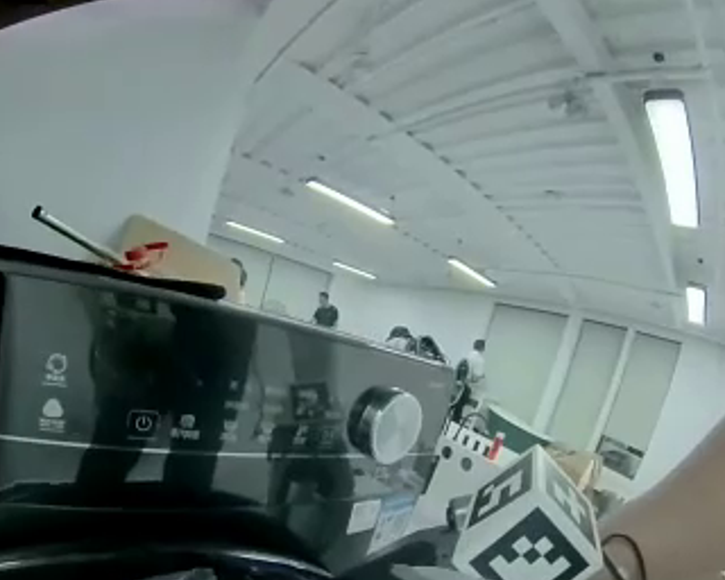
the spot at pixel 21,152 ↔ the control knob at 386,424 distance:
169 cm.
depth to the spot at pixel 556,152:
263 cm.
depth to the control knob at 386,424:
26 cm.
